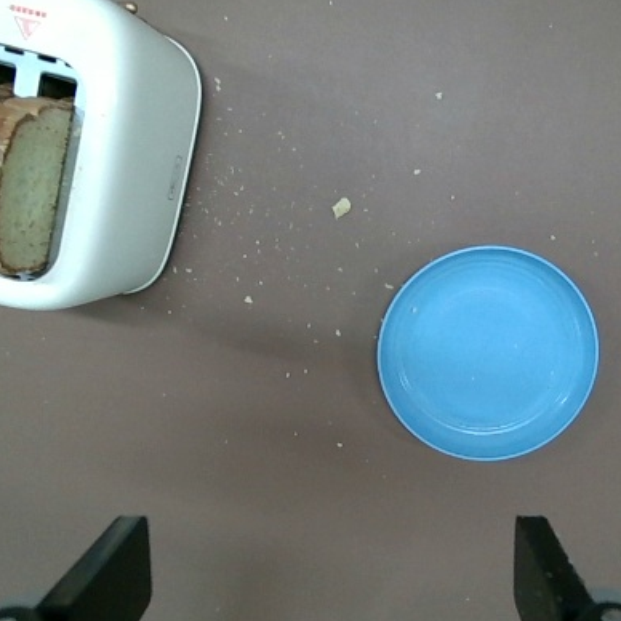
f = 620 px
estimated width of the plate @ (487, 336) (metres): 0.198
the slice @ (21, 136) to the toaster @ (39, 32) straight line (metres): 0.090
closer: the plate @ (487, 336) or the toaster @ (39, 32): toaster
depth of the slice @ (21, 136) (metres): 0.352
